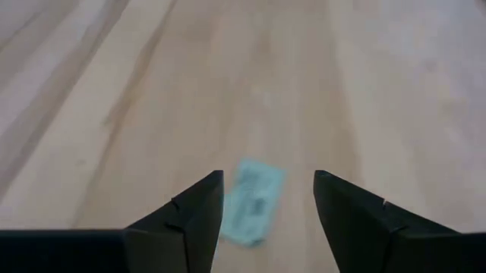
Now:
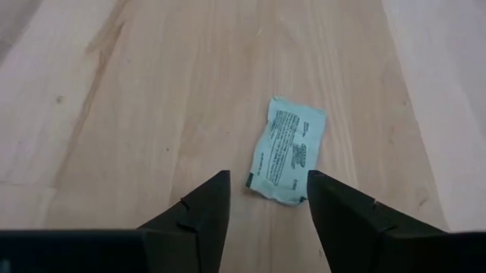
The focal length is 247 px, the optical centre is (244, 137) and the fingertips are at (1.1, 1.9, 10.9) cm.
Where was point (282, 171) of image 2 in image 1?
[243, 219]
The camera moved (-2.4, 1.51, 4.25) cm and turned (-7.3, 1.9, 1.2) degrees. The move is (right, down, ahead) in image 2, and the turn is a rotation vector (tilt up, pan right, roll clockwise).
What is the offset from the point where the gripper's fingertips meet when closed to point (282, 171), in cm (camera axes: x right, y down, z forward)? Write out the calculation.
In image 1: (243, 219)
Lens distortion: small
Corrected for the turn = (243, 219) rotated by (7.3, -1.9, -1.2) degrees = (236, 185)
Disparity in x = 236 − 282 = -46 px
Pixels from centre = 236 − 244 = -8 px
Depth = (focal length × move right − pixels from centre × move ahead) ÷ disparity = (247 × (-2.4) − (-8) × 4.25) ÷ (-46) = (-592.8 − (-34)) ÷ (-46) = -558.8 ÷ (-46) = 12.1 cm
Right of the camera = (x − centre x) × depth ÷ focal length = (282 − 244) × 12.1 ÷ 247 = 1.9 cm
Down from the camera = (y − centre y) × depth ÷ focal length = (171 − 137) × 12.1 ÷ 247 = 1.7 cm
From the fingertips = (right, down, depth) − fingertips = (1.9, 1.7, 12.1) − (1.1, 1.9, 10.9) = (0.8, -0.2, 1.2) cm
Is that point where the fingertips would close? maybe
